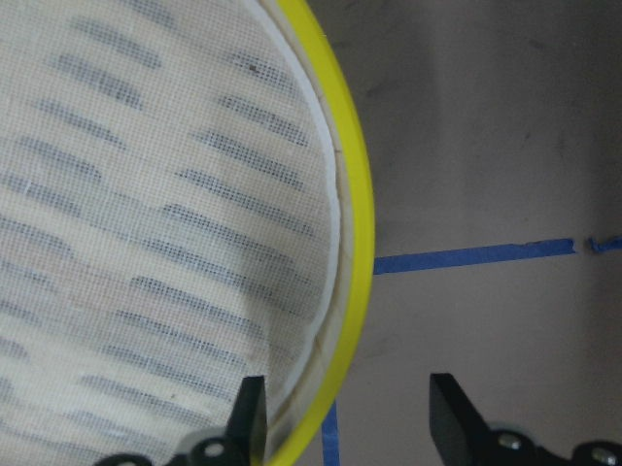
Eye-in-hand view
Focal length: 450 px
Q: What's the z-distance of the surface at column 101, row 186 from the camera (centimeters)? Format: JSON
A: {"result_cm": 14.7}
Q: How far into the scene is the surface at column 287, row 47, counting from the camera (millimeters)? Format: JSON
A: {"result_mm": 134}
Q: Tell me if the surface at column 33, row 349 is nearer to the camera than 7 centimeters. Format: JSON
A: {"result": false}
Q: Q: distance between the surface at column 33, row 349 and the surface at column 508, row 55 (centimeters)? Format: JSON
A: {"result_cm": 25.8}
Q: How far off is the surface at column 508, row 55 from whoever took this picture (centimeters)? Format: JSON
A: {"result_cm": 24.2}
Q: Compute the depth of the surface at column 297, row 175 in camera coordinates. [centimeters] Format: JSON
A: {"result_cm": 15.1}
